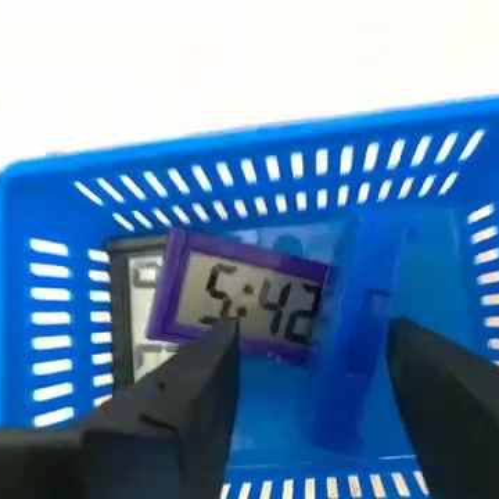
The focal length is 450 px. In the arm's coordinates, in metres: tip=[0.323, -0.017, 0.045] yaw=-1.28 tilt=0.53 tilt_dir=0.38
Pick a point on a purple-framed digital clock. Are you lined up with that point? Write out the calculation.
Purple-framed digital clock: pixel (241, 301)
Going straight down, the gripper lands at: (309, 333)
Gap right in the image ≈ -0.020 m
Gap up in the image ≈ 0.010 m
Image right, in the arm's axes = (cos(yaw), sin(yaw)) = (cos(-1.28), sin(-1.28)) = (0.287, -0.958)
Image up, in the arm's axes = (-sin(yaw), cos(yaw)) = (0.958, 0.287)
Move = gap right * image right + gap up * image up = -0.020 * (0.287, -0.958) + 0.010 * (0.958, 0.287) = (0.004, 0.022) m
New position = tip + move = (0.323, -0.017) + (0.004, 0.022) = (0.327, 0.005) m
Length of the move = sqrt(0.004^2 + 0.022^2) = 0.022 m
Lined up (within 0.02 m)? 0.022 >= 0.02, so no
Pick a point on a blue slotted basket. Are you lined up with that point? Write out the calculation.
Blue slotted basket: pixel (33, 279)
Going straight down, the gripper lands at: (309, 333)
Gap right in the image ≈ -0.075 m
Gap up in the image ≈ 0.015 m
Image right, in the arm's axes = (cos(yaw), sin(yaw)) = (cos(-1.28), sin(-1.28)) = (0.287, -0.958)
Image up, in the arm's axes = (-sin(yaw), cos(yaw)) = (0.958, 0.287)
Move = gap right * image right + gap up * image up = -0.075 * (0.287, -0.958) + 0.015 * (0.958, 0.287) = (-0.007, 0.076) m
New position = tip + move = (0.323, -0.017) + (-0.007, 0.076) = (0.316, 0.059) m
Length of the move = sqrt((-0.007)^2 + 0.076^2) = 0.076 m
Lined up (within 0.02 m)? 0.076 >= 0.02, so no
